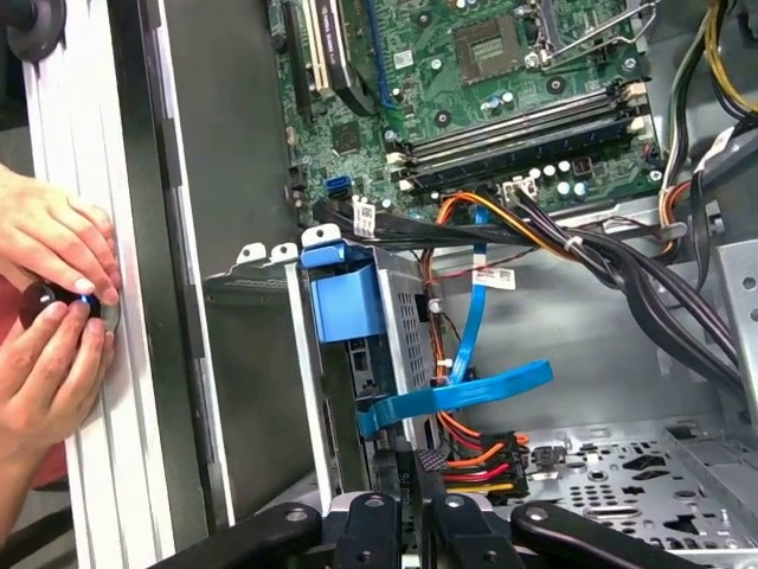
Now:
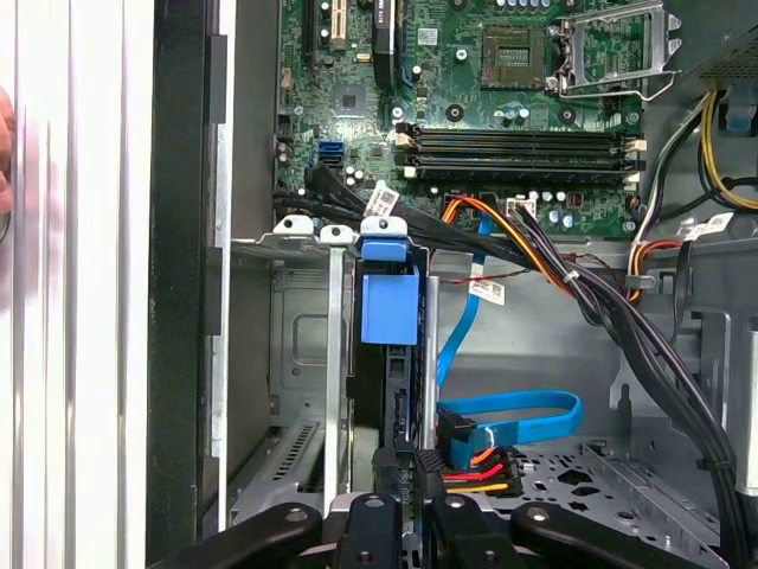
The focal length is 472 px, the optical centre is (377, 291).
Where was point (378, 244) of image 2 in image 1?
[314, 252]
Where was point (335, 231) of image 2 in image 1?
[283, 249]
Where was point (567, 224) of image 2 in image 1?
[580, 192]
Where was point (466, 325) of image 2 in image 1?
[476, 316]
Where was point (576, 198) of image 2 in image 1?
[583, 163]
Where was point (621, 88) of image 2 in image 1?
[604, 39]
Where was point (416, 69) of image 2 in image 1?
[395, 91]
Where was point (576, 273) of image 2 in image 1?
[578, 238]
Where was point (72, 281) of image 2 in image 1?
hidden
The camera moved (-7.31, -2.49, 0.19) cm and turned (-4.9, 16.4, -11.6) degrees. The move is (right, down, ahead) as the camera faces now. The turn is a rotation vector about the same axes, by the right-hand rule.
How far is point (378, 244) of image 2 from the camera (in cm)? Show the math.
In image 1: (314, 252)
Lens distortion: small
Corrected for the turn = (314, 252) rotated by (4.9, -16.4, 11.6) degrees = (181, 178)
Parallax in x = 181 − 378 = -197 px
Pixels from centre = 181 − 377 = -196 px
Depth = (focal length × move right − pixels from centre × move ahead) ÷ parallax = (472 × (-7.31) − (-196) × 0.19) ÷ (-197) = (-3450.32 − (-37.24)) ÷ (-197) = -3413.08 ÷ (-197) = 17.3 cm
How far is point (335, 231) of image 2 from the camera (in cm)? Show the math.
In image 1: (283, 249)
Lens distortion: small
Corrected for the turn = (283, 249) rotated by (4.9, -16.4, 11.6) degrees = (145, 166)
Parallax in x = 145 − 335 = -190 px
Pixels from centre = 145 − 377 = -232 px
Depth = (focal length × move right − pixels from centre × move ahead) ÷ parallax = (472 × (-7.31) − (-232) × 0.19) ÷ (-190) = (-3450.32 − (-44.08)) ÷ (-190) = -3406.24 ÷ (-190) = 17.9 cm
